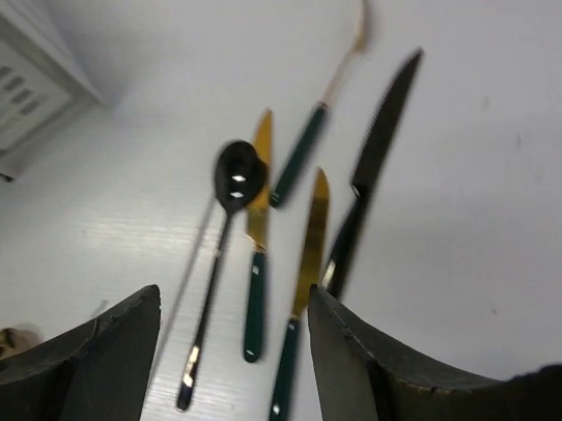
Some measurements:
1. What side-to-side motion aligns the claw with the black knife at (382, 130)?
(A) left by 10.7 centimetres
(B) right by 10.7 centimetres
B
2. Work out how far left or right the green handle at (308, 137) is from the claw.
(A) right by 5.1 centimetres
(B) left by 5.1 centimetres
A
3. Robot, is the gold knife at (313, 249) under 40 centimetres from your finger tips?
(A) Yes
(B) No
A
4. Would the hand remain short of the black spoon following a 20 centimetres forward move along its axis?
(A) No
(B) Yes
A
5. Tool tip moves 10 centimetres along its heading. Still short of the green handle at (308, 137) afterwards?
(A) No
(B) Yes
B
